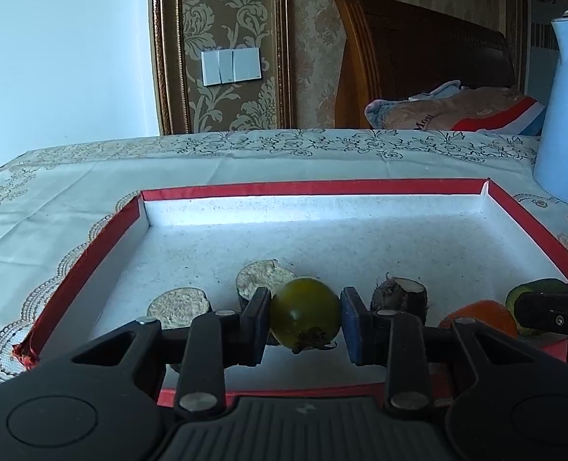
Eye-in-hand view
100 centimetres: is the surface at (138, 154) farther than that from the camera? no
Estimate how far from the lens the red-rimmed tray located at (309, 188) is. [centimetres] approximately 29.7 centimetres
